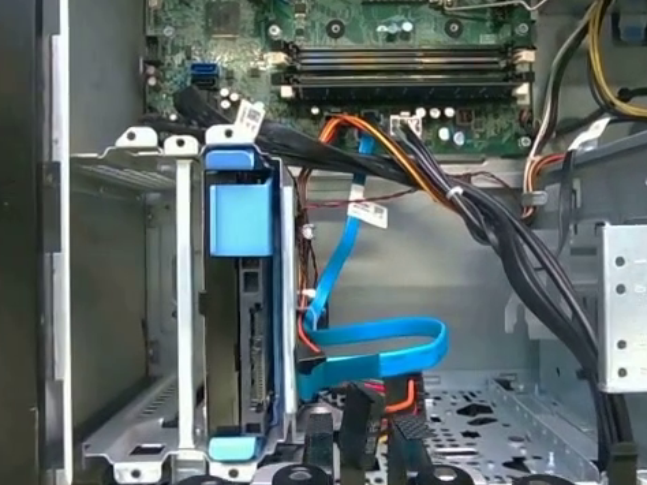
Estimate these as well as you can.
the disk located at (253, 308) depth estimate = 20.4 cm
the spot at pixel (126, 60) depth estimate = 29.7 cm
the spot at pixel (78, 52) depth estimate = 22.5 cm
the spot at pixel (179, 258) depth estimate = 20.2 cm
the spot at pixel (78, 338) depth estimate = 23.6 cm
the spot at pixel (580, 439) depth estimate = 25.1 cm
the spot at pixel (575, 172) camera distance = 28.3 cm
